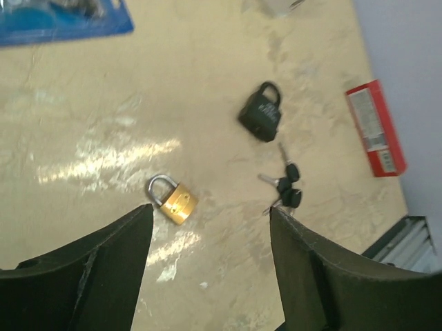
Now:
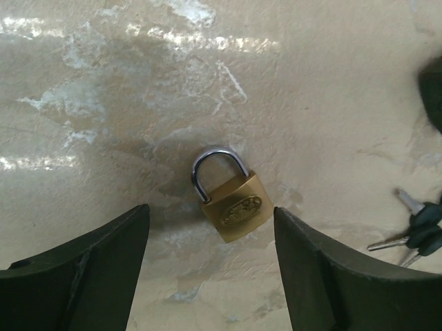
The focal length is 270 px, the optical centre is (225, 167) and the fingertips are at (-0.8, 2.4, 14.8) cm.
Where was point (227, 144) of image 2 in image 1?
[161, 173]
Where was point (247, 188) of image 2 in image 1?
[179, 190]
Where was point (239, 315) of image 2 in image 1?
[207, 281]
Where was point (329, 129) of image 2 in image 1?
[208, 154]
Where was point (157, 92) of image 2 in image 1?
[120, 158]
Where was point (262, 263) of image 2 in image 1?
[206, 238]
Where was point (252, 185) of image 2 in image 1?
[181, 190]
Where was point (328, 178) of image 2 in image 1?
[219, 178]
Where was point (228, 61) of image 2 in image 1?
[148, 136]
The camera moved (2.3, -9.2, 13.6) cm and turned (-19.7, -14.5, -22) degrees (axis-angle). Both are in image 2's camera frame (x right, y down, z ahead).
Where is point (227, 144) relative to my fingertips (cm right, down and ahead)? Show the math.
Same point in image 1: (161, 173)
Lens distortion: small
Corrected for the turn = (161, 173) rotated by (19.7, 14.5, 22) degrees = (249, 67)
Parallax in y = 67 - 144 = -77 px
Pixels from centre = 67 - 167 = -100 px
Depth = (focal length * move down - pixels from centre * move ahead) / parallax = (270 * (-9.2) - (-100) * 13.6) / (-77) = (-2484 - (-1360)) / (-77) = -1124 / (-77) = 14.6 cm
Right of the camera = (x - centre x) * depth / focal length = (227 - 225) * 14.6 / 270 = 0.1 cm
Down from the camera = (y - centre y) * depth / focal length = (144 - 167) * 14.6 / 270 = -1.2 cm
From the fingertips = (right, down, depth) - fingertips = (0.1, -1.2, 14.6) - (-0.8, 2.4, 14.8) = (0.9, -3.6, -0.2) cm
If I closed now, would that point be between the fingertips? no
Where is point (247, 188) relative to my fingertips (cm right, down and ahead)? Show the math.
Same point in image 1: (179, 190)
Lens distortion: small
Corrected for the turn = (179, 190) rotated by (19.7, 14.5, 22) degrees = (259, 91)
Parallax in y = 91 - 188 = -97 px
Pixels from centre = 91 - 167 = -76 px
Depth = (focal length * move down - pixels from centre * move ahead) / parallax = (270 * (-9.2) - (-76) * 13.6) / (-97) = (-2484 - (-1033.6)) / (-97) = -1450.4 / (-97) = 15.0 cm
Right of the camera = (x - centre x) * depth / focal length = (247 - 225) * 15.0 / 270 = 1.2 cm
Down from the camera = (y - centre y) * depth / focal length = (188 - 167) * 15.0 / 270 = 1.2 cm
From the fingertips = (right, down, depth) - fingertips = (1.2, 1.2, 15.0) - (-0.8, 2.4, 14.8) = (2.0, -1.2, 0.2) cm
If I closed now, would that point be between the fingertips? maybe
